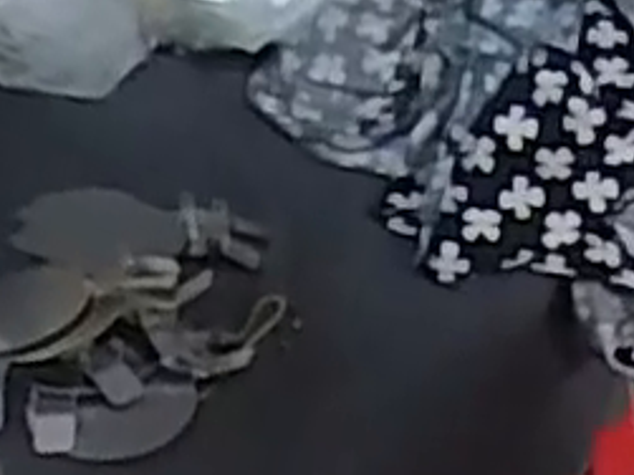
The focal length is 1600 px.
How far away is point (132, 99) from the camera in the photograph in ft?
2.349

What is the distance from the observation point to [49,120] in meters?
0.701

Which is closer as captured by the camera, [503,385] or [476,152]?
[476,152]

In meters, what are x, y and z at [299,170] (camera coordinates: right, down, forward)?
(-0.008, -0.029, 0.701)

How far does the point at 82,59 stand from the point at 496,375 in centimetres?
23.7

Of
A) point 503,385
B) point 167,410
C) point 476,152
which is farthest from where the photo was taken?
point 503,385

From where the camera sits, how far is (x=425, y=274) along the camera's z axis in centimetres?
62.1

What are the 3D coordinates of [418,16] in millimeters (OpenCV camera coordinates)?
(44, -96, 700)

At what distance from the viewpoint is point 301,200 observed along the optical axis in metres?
0.677

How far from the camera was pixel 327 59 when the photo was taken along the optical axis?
712mm

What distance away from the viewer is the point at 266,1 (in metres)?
0.706

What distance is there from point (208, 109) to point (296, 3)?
0.066 m

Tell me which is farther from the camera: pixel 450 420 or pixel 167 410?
pixel 450 420

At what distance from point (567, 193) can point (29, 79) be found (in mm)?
261

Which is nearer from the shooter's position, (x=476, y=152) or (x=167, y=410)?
(x=167, y=410)

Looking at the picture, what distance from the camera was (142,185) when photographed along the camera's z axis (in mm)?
664

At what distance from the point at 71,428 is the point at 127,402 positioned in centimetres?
2.3

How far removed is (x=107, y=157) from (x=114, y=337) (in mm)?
134

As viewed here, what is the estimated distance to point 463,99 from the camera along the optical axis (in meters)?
0.638

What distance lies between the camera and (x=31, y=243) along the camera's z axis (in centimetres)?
63.0

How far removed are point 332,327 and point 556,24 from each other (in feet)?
0.503

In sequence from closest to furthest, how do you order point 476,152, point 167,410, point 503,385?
point 167,410, point 476,152, point 503,385

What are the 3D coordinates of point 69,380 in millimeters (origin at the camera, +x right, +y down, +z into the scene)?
(-84, 49, 546)
